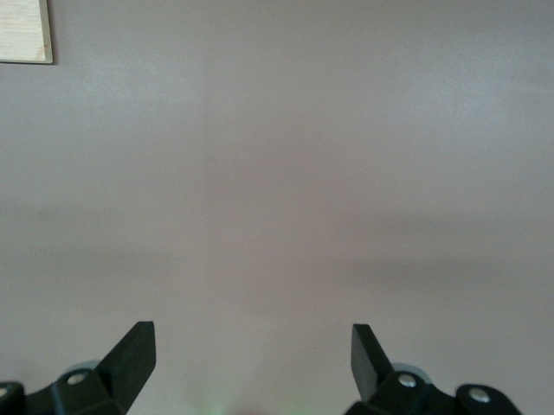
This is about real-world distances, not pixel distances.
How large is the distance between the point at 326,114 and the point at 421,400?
46.8cm

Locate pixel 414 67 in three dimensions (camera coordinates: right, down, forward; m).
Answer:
(0.203, -0.214, 0.501)

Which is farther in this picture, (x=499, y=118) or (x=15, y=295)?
(x=15, y=295)

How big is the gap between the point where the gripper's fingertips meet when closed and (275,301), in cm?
43.3

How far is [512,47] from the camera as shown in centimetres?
49.5

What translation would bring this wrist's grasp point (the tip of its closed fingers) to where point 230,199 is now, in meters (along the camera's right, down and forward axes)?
(-0.068, -0.075, 0.383)

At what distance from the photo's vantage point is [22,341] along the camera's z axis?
0.605 meters

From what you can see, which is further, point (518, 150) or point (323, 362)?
point (323, 362)

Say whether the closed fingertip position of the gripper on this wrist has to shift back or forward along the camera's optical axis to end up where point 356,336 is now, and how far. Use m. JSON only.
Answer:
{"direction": "back", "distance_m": 0.021}

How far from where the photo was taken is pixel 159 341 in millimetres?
604

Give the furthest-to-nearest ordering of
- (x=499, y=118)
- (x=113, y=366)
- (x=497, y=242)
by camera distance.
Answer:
(x=497, y=242) > (x=499, y=118) > (x=113, y=366)

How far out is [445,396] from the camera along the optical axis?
104mm

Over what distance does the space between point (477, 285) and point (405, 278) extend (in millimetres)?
127

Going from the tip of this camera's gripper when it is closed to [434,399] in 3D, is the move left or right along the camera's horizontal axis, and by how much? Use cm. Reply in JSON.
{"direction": "right", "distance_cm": 5.8}

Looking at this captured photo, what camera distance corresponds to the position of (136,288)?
582 mm

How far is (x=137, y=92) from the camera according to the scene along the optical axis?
51.3 cm

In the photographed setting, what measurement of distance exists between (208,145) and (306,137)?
0.512 ft

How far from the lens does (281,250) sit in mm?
565

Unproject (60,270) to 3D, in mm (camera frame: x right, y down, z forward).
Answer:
(-380, 107, 575)

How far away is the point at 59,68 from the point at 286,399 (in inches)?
26.93

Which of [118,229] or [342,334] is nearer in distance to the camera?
[118,229]

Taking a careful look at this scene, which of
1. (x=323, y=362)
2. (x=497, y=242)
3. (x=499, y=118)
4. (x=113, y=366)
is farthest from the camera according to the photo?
(x=323, y=362)

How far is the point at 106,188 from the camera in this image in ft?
1.788

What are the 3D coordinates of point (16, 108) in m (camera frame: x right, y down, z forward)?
(-0.412, -0.157, 0.519)

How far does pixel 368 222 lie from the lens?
1.816 feet

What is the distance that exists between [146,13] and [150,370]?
515 millimetres

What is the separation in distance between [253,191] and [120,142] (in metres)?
0.224
